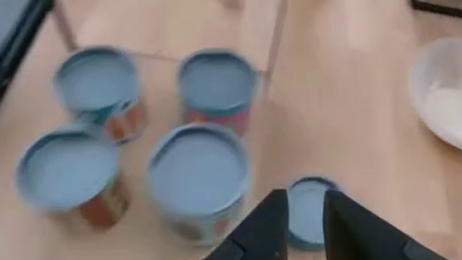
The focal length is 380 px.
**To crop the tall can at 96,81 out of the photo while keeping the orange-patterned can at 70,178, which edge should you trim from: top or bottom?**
Top.

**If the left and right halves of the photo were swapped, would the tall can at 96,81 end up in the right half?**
Yes.

